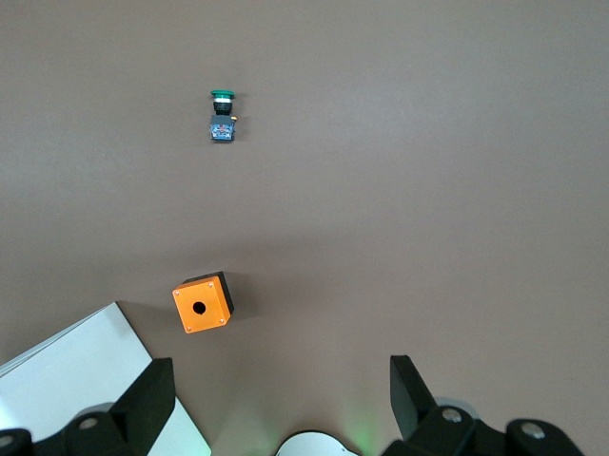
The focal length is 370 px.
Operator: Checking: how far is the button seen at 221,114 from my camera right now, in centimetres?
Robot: Approx. 60.5 centimetres.
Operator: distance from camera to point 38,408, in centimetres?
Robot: Approx. 43.4 centimetres.
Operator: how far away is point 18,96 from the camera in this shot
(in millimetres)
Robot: Approx. 620 millimetres.
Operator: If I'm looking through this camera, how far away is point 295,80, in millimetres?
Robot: Approx. 601 millimetres.
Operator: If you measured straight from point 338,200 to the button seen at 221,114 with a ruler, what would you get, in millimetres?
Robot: Approx. 242 millimetres.
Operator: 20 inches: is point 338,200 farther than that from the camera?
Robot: Yes.
